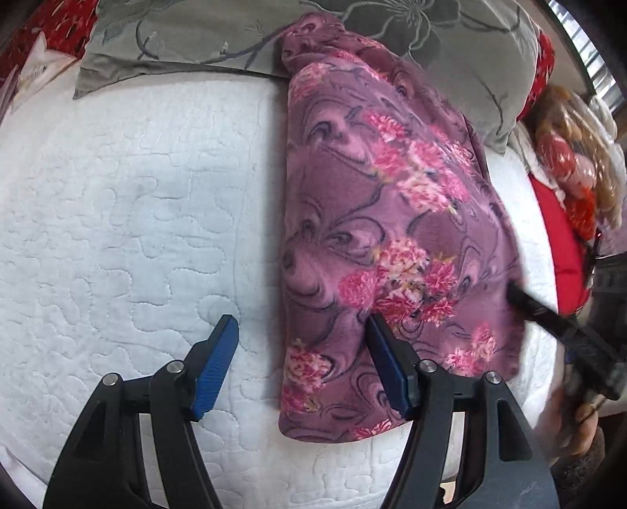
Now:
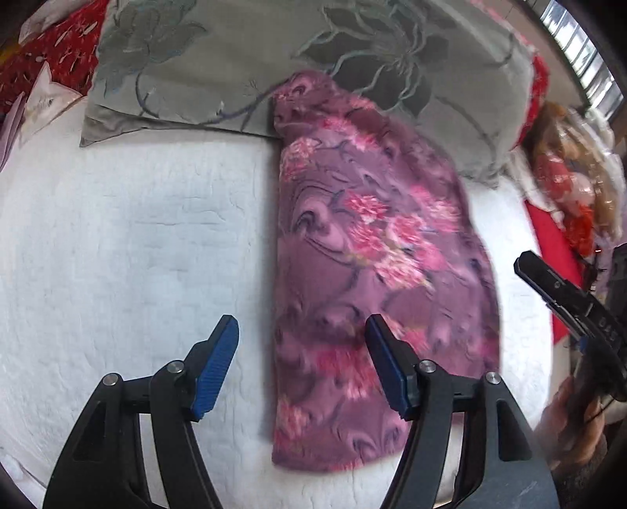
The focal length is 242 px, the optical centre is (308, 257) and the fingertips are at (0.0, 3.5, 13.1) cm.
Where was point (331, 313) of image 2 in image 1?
[355, 227]
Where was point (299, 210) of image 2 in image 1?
[313, 122]
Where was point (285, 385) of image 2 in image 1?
[298, 325]
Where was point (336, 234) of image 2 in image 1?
[356, 144]
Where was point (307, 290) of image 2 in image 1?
[325, 201]
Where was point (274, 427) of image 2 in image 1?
[282, 386]
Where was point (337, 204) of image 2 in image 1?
[355, 117]
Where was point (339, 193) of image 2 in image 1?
[357, 108]
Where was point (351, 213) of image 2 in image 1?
[371, 128]
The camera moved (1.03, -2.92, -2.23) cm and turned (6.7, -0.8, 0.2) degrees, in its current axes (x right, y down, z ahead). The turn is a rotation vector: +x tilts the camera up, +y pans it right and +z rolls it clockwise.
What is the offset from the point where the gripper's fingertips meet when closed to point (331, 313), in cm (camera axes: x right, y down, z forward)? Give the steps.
Same point in image 1: (355, 227)
Lens distortion: small
With the camera's turn undone = (355, 227) rotated by (-6.7, 0.8, -0.2) degrees = (358, 255)
Parallax in y = 255 - 313 = -58 px
Pixels from centre = 255 - 257 = -2 px
Depth = (focal length * move down - pixels from centre * move ahead) / parallax = (242 * (-2.92) - (-2) * (-2.23)) / (-58) = (-706.64 - 4.46) / (-58) = -711.1 / (-58) = 12.3 cm
Right of the camera = (x - centre x) * depth / focal length = (331 - 308) * 12.3 / 242 = 1.2 cm
Down from the camera = (y - centre y) * depth / focal length = (313 - 257) * 12.3 / 242 = 2.8 cm
Offset = (right, down, depth) - fingertips = (1.2, 2.8, 12.3) - (0.0, 3.5, 13.1) = (1.2, -0.7, -0.8) cm
Between the fingers? yes
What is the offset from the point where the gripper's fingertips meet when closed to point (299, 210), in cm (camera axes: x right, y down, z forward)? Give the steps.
Same point in image 1: (313, 122)
Lens distortion: too large to triangulate
Depth: about 15.2 cm
Right of the camera = (x - centre x) * depth / focal length = (299 - 308) * 15.2 / 242 = -0.6 cm
Down from the camera = (y - centre y) * depth / focal length = (210 - 257) * 15.2 / 242 = -3.0 cm
Offset = (right, down, depth) - fingertips = (-0.6, -3.0, 15.2) - (0.0, 3.5, 13.1) = (-0.6, -6.5, 2.1) cm
Between the fingers? no
